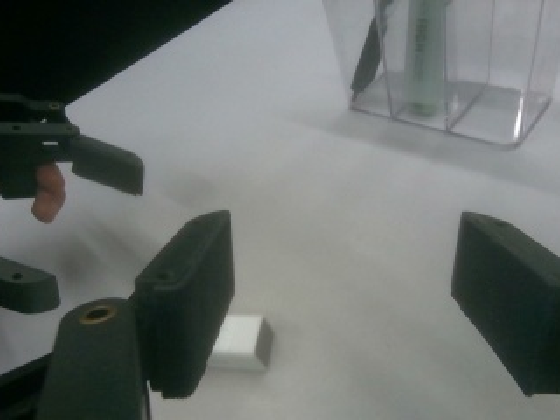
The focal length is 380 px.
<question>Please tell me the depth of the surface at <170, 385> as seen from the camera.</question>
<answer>7.1 centimetres</answer>
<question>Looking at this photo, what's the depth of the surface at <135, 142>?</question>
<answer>35.9 centimetres</answer>
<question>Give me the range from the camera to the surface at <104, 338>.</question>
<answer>6.1 centimetres</answer>
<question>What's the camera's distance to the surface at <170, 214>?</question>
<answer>27.4 centimetres</answer>
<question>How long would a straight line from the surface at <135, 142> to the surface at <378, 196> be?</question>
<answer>24.0 centimetres</answer>
